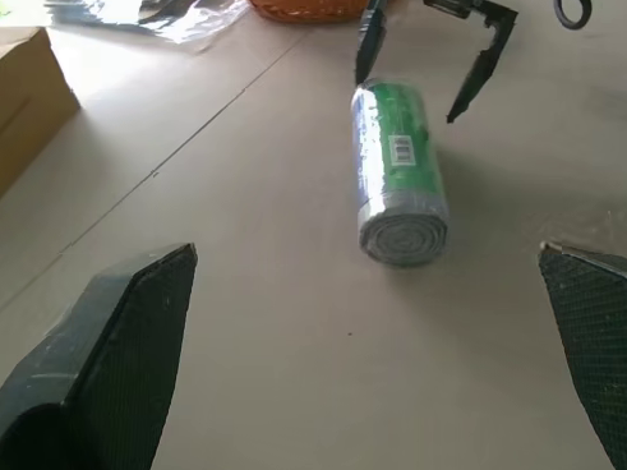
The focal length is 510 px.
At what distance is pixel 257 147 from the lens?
40.8 centimetres

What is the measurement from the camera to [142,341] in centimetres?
7.3

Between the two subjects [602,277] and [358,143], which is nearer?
[602,277]

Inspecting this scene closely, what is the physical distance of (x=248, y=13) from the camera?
581 millimetres

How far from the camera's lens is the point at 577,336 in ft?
0.289

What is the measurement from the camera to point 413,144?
0.308m

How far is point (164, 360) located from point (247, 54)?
486 mm

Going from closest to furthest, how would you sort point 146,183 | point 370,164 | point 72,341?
point 72,341
point 370,164
point 146,183

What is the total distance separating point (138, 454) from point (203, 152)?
0.356 metres

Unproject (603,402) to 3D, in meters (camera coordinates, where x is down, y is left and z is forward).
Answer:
(0.027, -0.046, 0.080)

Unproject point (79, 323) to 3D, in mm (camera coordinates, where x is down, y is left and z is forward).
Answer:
(12, 30, 66)

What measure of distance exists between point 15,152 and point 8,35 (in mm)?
102

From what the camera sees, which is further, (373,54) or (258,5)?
(258,5)

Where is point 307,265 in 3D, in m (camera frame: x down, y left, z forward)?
(0.019, 0.004, 0.317)

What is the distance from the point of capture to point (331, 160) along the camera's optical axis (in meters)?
0.388

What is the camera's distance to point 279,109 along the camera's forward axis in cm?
44.5

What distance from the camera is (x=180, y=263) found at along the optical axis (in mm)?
93

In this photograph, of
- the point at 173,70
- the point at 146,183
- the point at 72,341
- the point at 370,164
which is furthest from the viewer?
the point at 173,70

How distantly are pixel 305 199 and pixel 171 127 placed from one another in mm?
156

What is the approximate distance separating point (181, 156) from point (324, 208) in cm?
13.4

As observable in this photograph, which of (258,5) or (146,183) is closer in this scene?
(146,183)

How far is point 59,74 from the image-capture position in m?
0.452

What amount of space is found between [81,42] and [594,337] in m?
0.623
